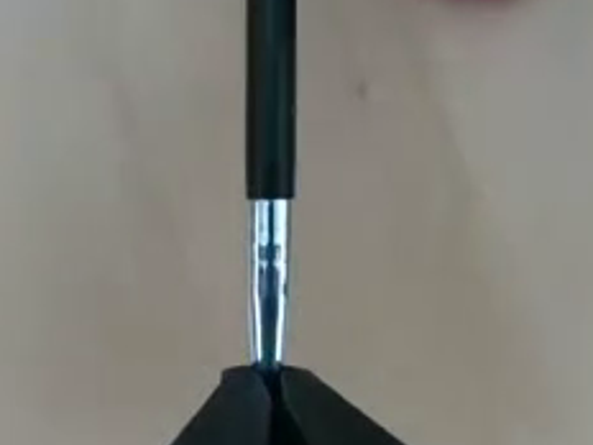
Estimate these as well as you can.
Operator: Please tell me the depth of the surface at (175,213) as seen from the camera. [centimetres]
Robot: 14
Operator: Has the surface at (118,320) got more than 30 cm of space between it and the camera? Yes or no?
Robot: No
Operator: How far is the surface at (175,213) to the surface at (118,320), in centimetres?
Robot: 2
